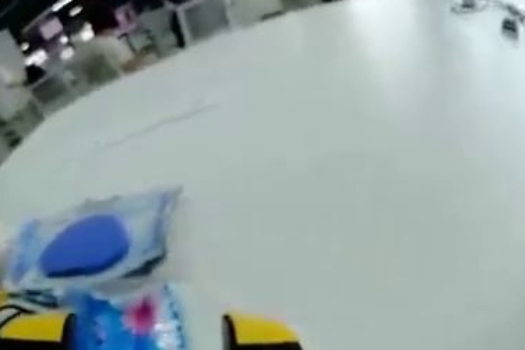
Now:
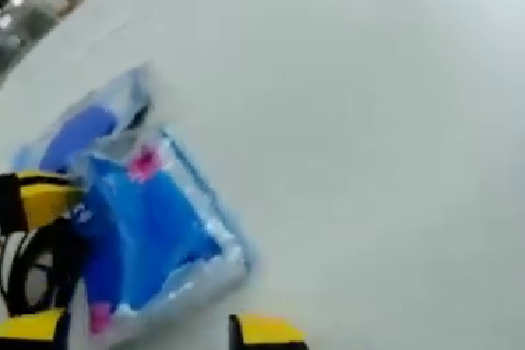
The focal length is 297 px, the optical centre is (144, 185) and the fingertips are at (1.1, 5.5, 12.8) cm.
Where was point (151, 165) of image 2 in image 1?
[148, 319]
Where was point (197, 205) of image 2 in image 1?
out of view
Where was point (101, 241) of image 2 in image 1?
out of view
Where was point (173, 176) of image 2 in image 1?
[162, 345]
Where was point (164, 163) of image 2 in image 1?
[159, 322]
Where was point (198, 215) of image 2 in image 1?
out of view
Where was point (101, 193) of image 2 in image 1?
[86, 339]
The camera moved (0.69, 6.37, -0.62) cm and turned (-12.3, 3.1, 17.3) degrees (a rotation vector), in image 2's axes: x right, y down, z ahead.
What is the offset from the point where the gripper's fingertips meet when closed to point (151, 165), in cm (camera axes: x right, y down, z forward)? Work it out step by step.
Same point in image 1: (148, 319)
Lens distortion: too large to triangulate
Estimated depth ~ 20.4 cm
Right of the camera = (x - centre x) * depth / focal length = (151 - 144) * 20.4 / 297 = 0.5 cm
Down from the camera = (y - centre y) * depth / focal length = (165 - 185) * 20.4 / 297 = -1.4 cm
From the fingertips = (right, down, depth) - fingertips = (0.5, -1.4, 20.4) - (1.1, 5.5, 12.8) = (-0.6, -6.9, 7.6) cm
If I closed now, would that point be between the fingertips? no
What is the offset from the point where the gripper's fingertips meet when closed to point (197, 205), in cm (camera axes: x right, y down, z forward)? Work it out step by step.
Same point in image 1: out of view, so can't triangulate
Estimated depth ~ 16.4 cm
Right of the camera = (x - centre x) * depth / focal length = (197 - 144) * 16.4 / 297 = 2.9 cm
Down from the camera = (y - centre y) * depth / focal length = (205 - 185) * 16.4 / 297 = 1.1 cm
From the fingertips = (right, down, depth) - fingertips = (2.9, 1.1, 16.4) - (1.1, 5.5, 12.8) = (1.8, -4.4, 3.6) cm
If I closed now, would that point be between the fingertips? no
